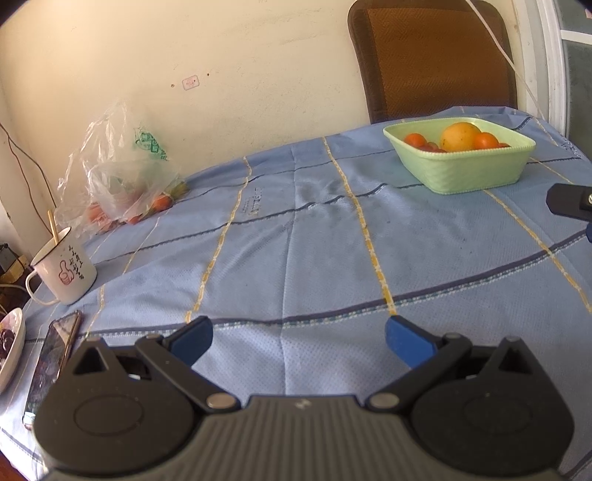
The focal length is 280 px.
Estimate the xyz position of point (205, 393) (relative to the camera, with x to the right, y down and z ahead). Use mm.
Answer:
(-25, 36, 62)

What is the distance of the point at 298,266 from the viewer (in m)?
0.238

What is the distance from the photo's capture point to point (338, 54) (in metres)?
0.410

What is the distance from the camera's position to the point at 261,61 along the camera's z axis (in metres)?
0.417

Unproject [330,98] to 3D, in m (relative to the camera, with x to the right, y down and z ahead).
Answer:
(0.053, -0.297, 0.467)

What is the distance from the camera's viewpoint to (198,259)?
0.283 meters

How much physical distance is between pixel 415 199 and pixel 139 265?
0.344 m

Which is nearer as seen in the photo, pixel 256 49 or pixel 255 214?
pixel 255 214

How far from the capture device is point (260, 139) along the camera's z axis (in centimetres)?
51.4

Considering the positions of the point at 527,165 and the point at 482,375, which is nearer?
the point at 482,375

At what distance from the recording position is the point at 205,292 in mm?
241

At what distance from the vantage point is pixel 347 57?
1.356 feet

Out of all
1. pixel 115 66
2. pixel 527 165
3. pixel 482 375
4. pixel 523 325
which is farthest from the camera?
pixel 115 66

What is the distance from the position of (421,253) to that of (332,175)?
0.204 m

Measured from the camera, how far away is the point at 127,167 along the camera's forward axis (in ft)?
1.397

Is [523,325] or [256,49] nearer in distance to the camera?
[523,325]

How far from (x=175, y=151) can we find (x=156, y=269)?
0.348 meters

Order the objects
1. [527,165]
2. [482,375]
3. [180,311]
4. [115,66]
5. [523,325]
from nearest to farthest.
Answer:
[482,375] → [523,325] → [180,311] → [527,165] → [115,66]

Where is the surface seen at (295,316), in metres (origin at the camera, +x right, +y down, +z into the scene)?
(-0.005, 0.045, 0.195)

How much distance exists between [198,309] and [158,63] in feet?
1.632

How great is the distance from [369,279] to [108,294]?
0.970 ft

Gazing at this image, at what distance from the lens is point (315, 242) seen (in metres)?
0.259

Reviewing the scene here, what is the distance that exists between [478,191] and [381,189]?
116 mm
